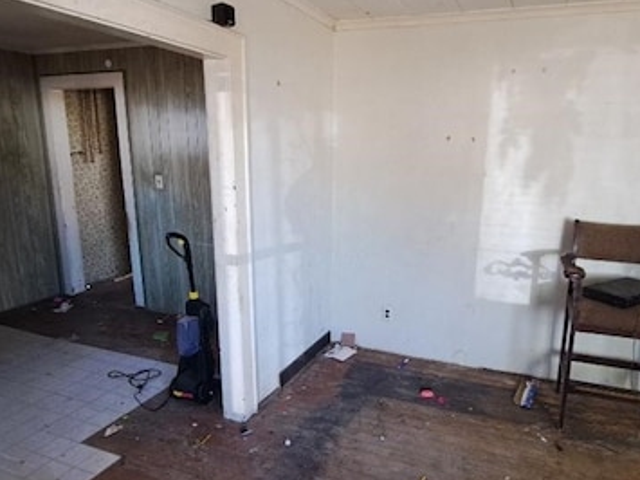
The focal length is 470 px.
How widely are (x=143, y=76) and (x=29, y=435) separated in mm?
2800

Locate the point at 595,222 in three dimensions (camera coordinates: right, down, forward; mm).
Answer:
(1635, -98, 2589)

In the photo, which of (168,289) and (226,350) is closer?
(226,350)

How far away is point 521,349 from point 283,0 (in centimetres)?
254

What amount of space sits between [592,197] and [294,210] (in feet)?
5.86

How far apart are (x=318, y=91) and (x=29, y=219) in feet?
10.7

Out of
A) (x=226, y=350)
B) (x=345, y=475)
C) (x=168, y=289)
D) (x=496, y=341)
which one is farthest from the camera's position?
(x=168, y=289)

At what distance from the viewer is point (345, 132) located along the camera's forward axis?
328 cm

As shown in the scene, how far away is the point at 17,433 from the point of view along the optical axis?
2601 mm

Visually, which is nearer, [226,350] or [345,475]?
[345,475]

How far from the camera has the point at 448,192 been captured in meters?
3.03

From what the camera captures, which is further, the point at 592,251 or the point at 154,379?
the point at 154,379

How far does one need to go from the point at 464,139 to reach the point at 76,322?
11.7 ft

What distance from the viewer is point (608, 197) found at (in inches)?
102

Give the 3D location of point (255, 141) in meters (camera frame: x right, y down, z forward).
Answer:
(-0.31, -0.50, 2.49)

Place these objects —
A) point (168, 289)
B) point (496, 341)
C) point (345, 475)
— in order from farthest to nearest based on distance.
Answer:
point (168, 289) → point (496, 341) → point (345, 475)

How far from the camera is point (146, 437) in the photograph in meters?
2.51

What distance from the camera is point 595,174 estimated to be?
2597 millimetres

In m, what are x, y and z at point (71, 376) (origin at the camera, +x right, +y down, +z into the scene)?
(-1.61, 0.91, 3.25)

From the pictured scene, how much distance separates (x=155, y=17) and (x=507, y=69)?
6.38ft

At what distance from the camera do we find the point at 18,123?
15.1 feet

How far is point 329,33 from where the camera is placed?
315cm

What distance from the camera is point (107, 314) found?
4464 millimetres
